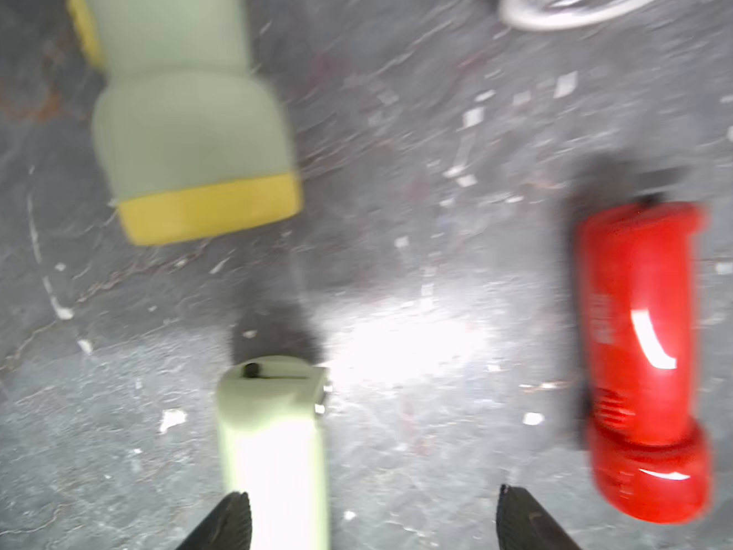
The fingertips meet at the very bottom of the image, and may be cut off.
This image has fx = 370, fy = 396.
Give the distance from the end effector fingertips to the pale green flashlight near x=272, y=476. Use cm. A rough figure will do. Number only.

5

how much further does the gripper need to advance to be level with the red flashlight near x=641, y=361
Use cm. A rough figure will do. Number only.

5

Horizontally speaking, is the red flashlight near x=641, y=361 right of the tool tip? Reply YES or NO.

YES.

